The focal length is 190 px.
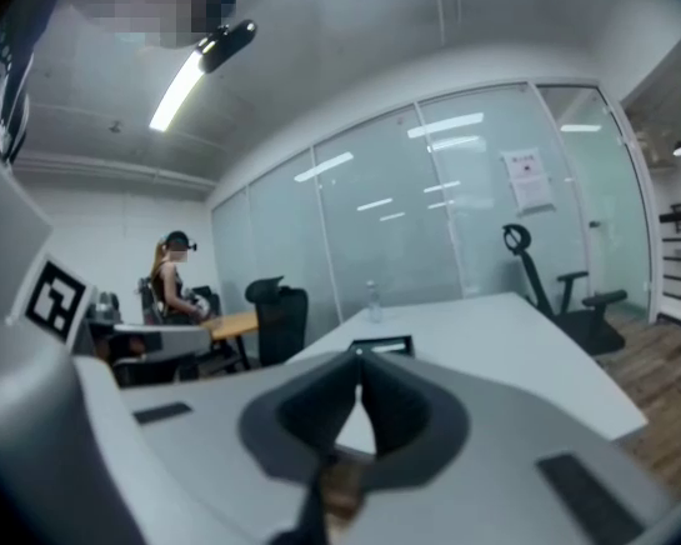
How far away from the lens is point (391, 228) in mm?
1452

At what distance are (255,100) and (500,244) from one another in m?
3.511

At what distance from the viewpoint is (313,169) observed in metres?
1.775

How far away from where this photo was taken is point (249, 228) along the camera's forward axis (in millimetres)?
2370

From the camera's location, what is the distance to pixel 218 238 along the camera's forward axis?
2859 millimetres

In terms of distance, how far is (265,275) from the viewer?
2275 mm

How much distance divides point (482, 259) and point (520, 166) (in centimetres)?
77.4

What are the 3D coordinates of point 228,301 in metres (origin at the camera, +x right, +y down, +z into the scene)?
(-1.852, 0.493, 2.875)

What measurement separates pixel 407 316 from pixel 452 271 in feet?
1.945

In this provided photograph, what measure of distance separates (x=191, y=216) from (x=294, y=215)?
2.340 meters

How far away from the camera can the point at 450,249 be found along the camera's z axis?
49.08 inches

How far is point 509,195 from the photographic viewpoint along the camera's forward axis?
977 millimetres

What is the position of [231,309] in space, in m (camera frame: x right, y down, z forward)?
(-1.763, 0.605, 2.838)

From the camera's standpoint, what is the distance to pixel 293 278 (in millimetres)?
2041

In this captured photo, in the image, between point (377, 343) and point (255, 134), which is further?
point (255, 134)

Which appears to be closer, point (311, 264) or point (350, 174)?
point (350, 174)

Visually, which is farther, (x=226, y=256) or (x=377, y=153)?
(x=226, y=256)
